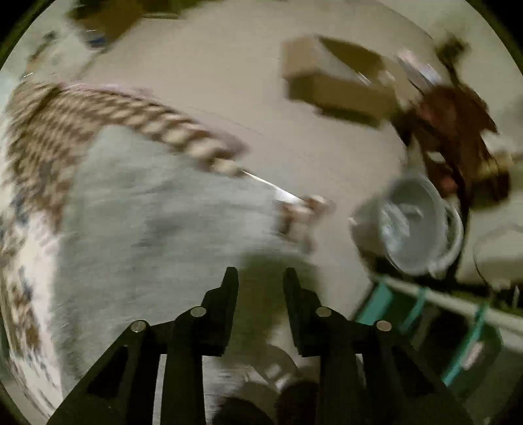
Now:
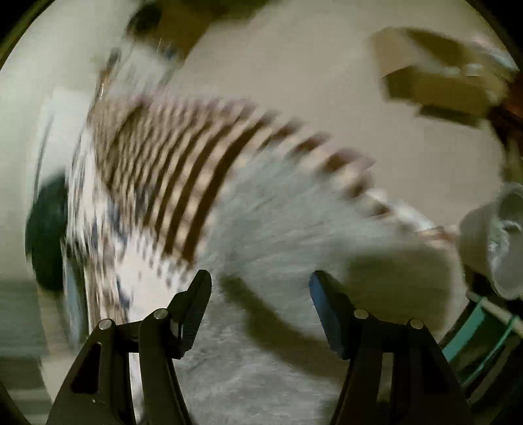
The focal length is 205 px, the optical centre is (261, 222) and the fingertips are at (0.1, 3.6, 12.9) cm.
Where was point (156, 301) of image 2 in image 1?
[48, 285]
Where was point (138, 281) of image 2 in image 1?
[35, 267]
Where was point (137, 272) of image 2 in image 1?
[34, 257]
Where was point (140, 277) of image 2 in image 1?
[35, 262]
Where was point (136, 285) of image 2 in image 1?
[34, 272]
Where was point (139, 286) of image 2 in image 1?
[35, 272]
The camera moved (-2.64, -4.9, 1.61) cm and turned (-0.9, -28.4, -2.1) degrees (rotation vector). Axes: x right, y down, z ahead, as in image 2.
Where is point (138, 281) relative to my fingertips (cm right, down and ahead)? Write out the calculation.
Same point in image 1: (35, 267)
Lens distortion: too large to triangulate
Depth by eye ≈ 22.9 cm
Right of the camera ≈ -16.5 cm
Down from the camera ≈ 8.0 cm
Offset = (right, down, depth) - fingertips = (-16.5, 8.0, 22.9) - (0.1, 3.6, 12.9) = (-16.6, 4.4, 10.0) cm
Between the fingers? no
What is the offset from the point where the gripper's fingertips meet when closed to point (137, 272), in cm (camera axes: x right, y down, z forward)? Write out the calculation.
Same point in image 1: (34, 257)
Lens distortion: too large to triangulate
Depth by eye ≈ 23.2 cm
Right of the camera ≈ -16.7 cm
Down from the camera ≈ 6.7 cm
Offset = (right, down, depth) - fingertips = (-16.7, 6.7, 23.2) - (0.1, 3.6, 12.9) = (-16.8, 3.1, 10.3) cm
Between the fingers? no
